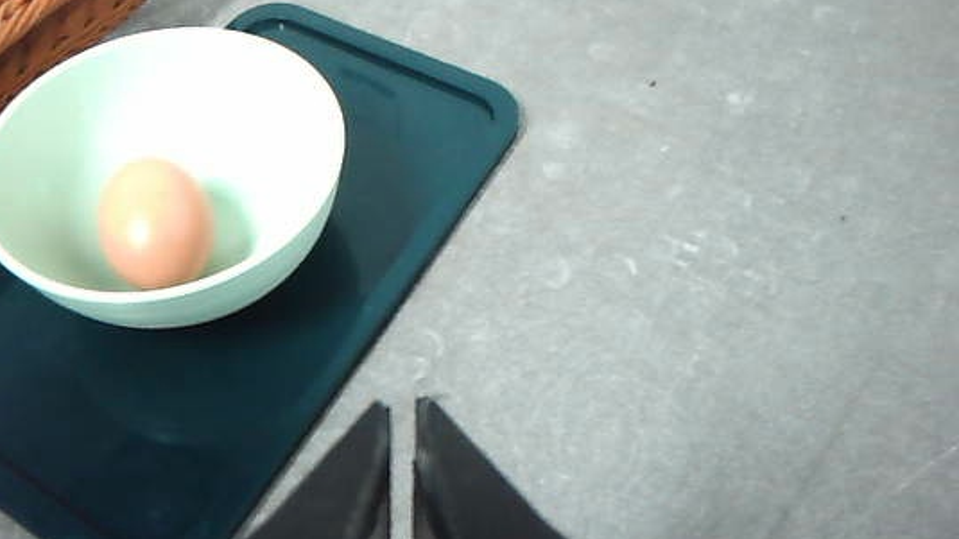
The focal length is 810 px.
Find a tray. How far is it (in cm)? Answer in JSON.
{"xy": [131, 444], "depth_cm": 29.1}
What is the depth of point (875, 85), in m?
0.400
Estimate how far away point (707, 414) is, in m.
0.300
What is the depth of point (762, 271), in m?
0.336
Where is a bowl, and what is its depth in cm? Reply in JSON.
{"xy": [215, 101], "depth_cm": 33.6}
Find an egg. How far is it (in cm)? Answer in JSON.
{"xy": [156, 226], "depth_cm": 29.3}
